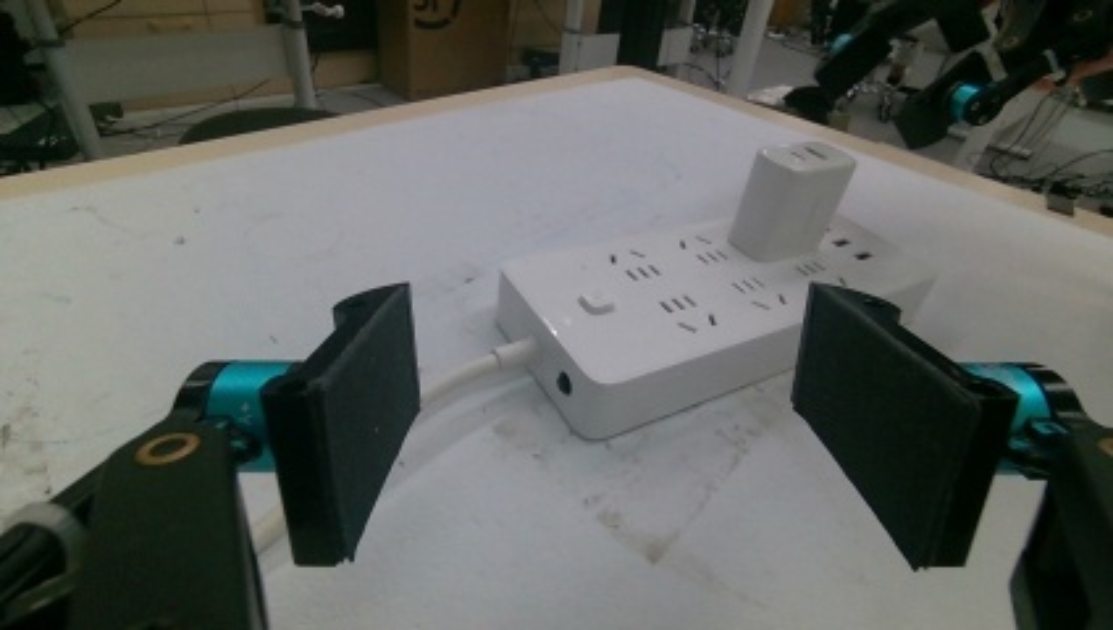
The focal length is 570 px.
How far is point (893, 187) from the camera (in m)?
0.47
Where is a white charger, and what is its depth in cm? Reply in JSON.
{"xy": [801, 171], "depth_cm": 25.3}
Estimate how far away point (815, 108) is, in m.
2.19
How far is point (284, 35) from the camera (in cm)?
160.9
